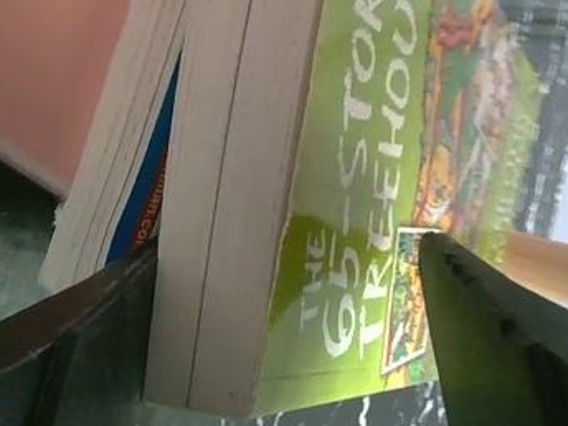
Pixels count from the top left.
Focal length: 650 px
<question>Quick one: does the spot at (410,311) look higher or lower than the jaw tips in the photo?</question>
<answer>Lower</answer>
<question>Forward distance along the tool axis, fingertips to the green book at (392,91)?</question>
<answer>0.027 m</answer>
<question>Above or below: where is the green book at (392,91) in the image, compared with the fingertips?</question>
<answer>Above</answer>
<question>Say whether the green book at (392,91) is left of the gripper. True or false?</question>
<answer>False</answer>
